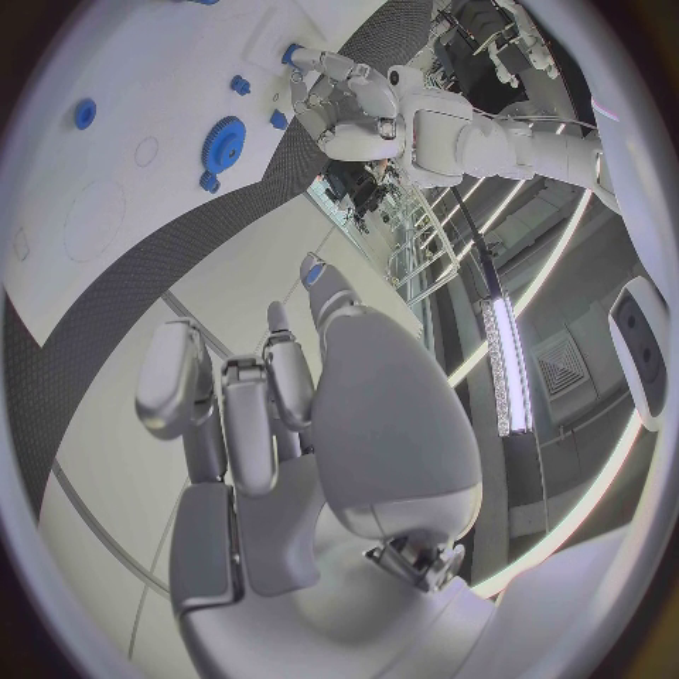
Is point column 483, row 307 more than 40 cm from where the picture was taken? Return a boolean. true
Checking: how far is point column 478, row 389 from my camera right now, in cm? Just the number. 191.7
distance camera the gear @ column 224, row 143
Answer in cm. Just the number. 15.5
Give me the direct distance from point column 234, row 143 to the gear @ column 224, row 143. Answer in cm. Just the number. 1.3
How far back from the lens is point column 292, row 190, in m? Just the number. 0.565
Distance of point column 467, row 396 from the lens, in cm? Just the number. 202.5
